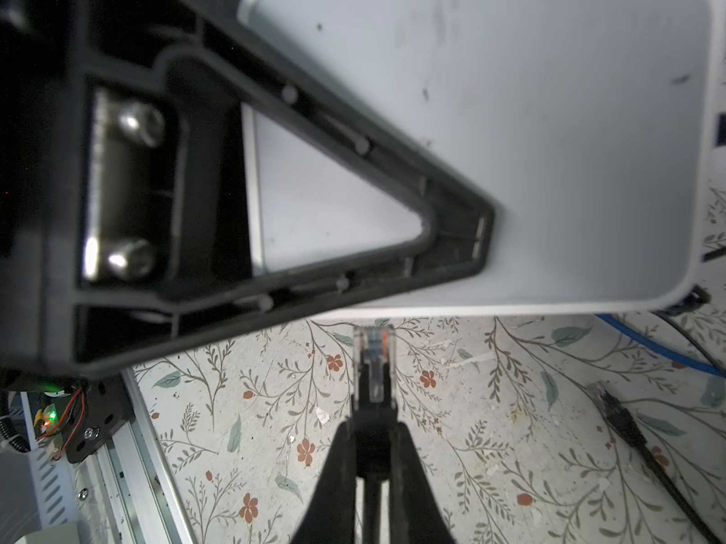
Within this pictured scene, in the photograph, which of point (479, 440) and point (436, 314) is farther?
point (479, 440)

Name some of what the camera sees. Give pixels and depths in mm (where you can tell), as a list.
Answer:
- plug (373, 358)
- switch (543, 164): 66 mm

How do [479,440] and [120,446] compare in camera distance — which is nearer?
[479,440]

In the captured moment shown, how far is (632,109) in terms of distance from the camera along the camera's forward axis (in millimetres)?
64

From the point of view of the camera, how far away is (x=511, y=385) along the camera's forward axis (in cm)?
24.9

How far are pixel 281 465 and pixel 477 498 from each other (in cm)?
16.5

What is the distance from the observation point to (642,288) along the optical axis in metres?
0.068

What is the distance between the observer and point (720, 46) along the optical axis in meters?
0.061

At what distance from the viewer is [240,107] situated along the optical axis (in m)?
0.066

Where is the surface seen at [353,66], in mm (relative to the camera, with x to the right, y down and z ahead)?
(-2, -41, 64)

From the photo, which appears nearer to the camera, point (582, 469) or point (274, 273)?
point (274, 273)

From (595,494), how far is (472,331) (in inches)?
5.21

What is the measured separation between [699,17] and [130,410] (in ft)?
1.503

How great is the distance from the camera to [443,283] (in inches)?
2.58

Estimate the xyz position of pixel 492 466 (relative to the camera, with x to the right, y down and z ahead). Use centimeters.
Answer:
(10.0, 14.0, 23.5)

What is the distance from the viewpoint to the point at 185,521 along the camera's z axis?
0.927 feet

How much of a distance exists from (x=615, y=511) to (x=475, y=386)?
11.4cm

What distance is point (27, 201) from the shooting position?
49 mm
